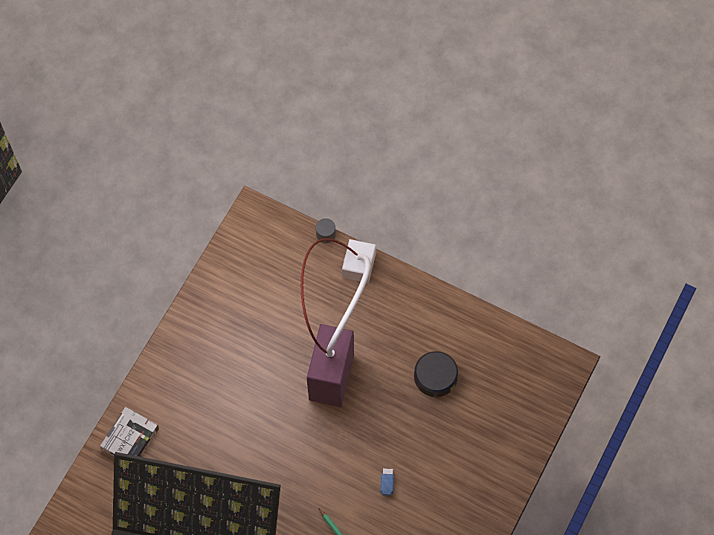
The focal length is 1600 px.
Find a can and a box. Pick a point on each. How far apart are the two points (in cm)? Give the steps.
Can: at (436, 374), depth ≈ 309.1 cm
Box: at (129, 434), depth ≈ 305.5 cm
Gap in the image plane ≈ 59.7 cm
Depth gap = 309.1 - 305.5 = 3.6 cm
Straight-line distance = √(gap in the image plane² + depth gap²) = √(59.7² + 3.6²) = 59.8 cm
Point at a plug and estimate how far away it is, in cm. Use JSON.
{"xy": [387, 482], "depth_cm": 302.7}
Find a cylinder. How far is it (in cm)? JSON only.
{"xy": [325, 229], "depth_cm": 321.1}
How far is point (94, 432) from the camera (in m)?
3.085
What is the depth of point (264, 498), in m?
2.885
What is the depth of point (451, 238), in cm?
412.4
